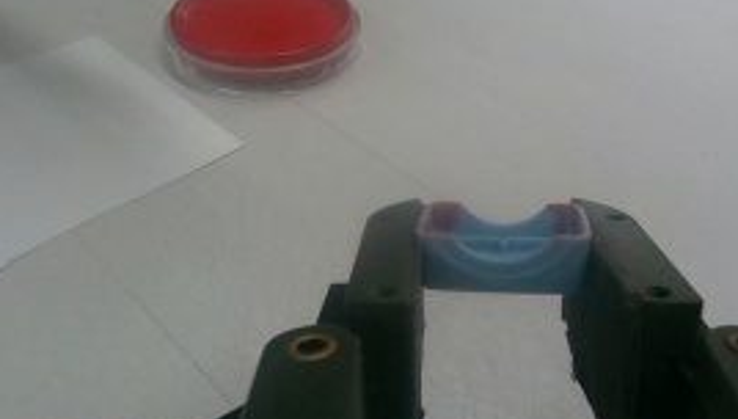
<question>What is the depth value of the surface at <262, 299>?</question>
<answer>about 6.8 in</answer>
<question>Estimate the true distance between the surface at <262, 299> and the surface at <692, 254>.</question>
<answer>about 5.3 in</answer>
<question>Could you estimate how far the surface at <692, 254> is from the camera?</question>
<answer>about 7.2 in</answer>
<question>Which is the far one, the surface at <510, 379> or the surface at <389, 326>?</question>
<answer>the surface at <510, 379></answer>
